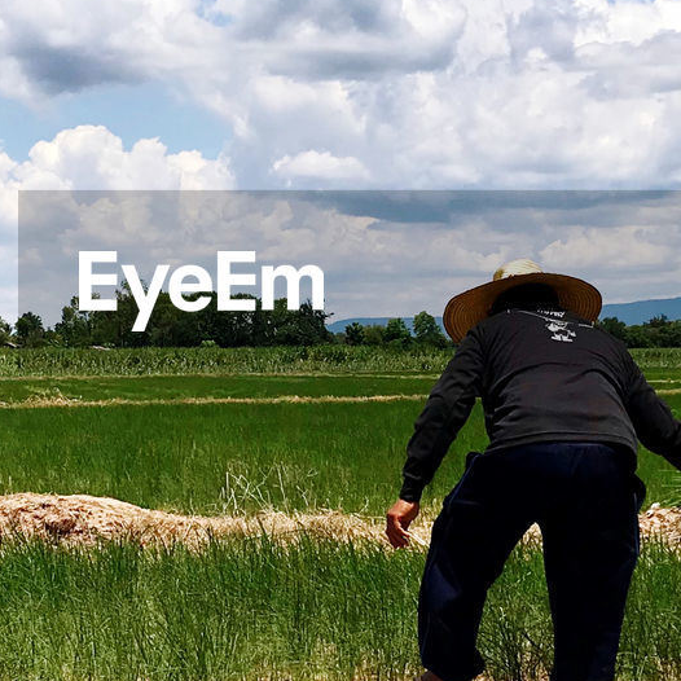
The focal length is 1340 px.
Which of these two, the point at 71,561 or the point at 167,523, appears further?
the point at 167,523

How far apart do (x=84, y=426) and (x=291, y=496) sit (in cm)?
958

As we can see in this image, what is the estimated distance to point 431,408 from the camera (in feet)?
18.7

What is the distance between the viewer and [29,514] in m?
13.2

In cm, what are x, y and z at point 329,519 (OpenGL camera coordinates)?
(-12, -172, -1299)

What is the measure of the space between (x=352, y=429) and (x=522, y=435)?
18.7 metres

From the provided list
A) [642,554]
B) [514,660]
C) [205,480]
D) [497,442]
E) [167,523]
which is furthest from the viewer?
[205,480]

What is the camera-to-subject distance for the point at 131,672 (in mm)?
6551

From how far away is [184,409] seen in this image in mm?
32508

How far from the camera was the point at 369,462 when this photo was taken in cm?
1820

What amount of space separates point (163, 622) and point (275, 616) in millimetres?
620

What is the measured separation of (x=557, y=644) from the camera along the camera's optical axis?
5.65m

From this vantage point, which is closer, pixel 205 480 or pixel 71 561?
pixel 71 561

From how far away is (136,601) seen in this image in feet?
26.8

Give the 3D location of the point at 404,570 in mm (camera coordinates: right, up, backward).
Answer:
(410, -1501, -8893)

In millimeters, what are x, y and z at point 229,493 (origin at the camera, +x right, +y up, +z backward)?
(-1254, -1722, -15115)

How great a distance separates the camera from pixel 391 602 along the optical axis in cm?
787

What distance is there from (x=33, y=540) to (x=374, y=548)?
2734mm

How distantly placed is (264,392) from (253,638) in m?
40.2

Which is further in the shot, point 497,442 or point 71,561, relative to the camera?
point 71,561

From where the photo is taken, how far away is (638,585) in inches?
331

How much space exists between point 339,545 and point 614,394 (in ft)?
15.6

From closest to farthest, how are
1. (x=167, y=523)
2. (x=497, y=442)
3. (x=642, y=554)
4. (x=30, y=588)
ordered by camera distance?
(x=497, y=442) → (x=30, y=588) → (x=642, y=554) → (x=167, y=523)
